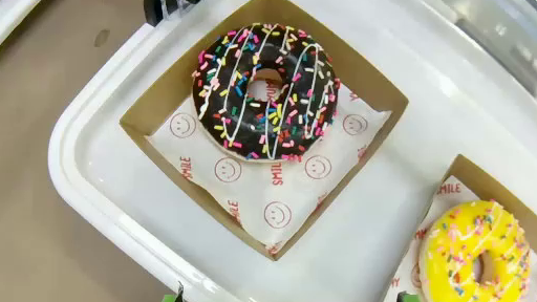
**If this photo were printed mirror-reversed across a two-page spread, which page would the yellow donut at (476, 229) be on, left or right?**
left

**Spin the picture a full turn in its own plane. Which side of the chocolate donut at (278, 127) is the yellow donut at (476, 229) on then, left or right?**
right

